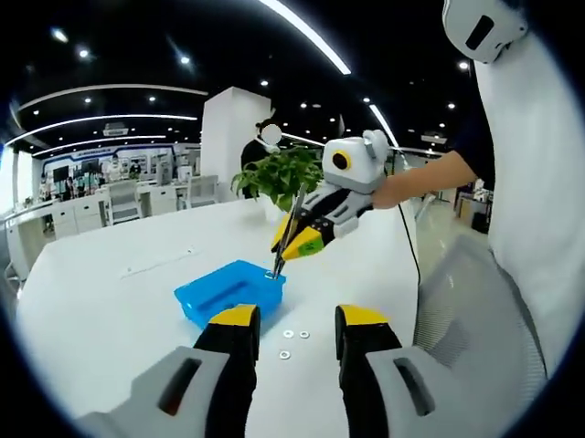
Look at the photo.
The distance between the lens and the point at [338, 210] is 9.1 inches.
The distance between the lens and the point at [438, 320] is 9.6 inches.
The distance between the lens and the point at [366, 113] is 162.1 inches.
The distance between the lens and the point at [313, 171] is 31.9 inches.
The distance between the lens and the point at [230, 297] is 13.2 inches.
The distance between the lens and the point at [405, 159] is 194.8 inches.
